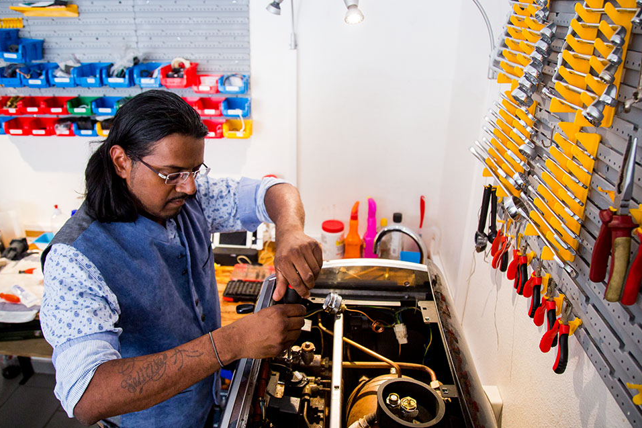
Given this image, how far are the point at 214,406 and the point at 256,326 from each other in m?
0.80

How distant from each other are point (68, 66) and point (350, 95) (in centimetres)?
185

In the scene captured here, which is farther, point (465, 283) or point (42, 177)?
point (42, 177)

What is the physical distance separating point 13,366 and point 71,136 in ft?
5.44

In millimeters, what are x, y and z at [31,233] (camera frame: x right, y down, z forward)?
(-2302, 154, 3309)

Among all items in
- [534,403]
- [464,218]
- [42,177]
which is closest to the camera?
[534,403]

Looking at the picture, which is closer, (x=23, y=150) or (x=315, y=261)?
(x=315, y=261)

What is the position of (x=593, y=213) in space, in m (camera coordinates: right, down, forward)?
(0.63, 0.00, 0.99)

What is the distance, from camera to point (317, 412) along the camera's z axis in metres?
1.28

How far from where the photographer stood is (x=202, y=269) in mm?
1539

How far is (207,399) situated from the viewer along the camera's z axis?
1.60 metres

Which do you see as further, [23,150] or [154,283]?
[23,150]

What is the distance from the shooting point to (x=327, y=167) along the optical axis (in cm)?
297

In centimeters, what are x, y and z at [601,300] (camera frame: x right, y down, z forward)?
(63, 19, 96)

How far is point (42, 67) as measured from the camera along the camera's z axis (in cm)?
277

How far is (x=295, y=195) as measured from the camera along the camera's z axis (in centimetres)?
164

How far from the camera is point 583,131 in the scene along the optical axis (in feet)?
3.54

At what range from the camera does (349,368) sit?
4.73 ft

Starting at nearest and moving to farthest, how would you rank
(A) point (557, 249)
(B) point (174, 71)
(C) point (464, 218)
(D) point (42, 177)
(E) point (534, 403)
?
(A) point (557, 249) < (E) point (534, 403) < (C) point (464, 218) < (B) point (174, 71) < (D) point (42, 177)

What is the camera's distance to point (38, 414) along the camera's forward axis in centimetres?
264

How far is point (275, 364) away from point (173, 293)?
41 cm

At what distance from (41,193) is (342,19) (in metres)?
2.61

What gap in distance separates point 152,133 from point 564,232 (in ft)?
3.68
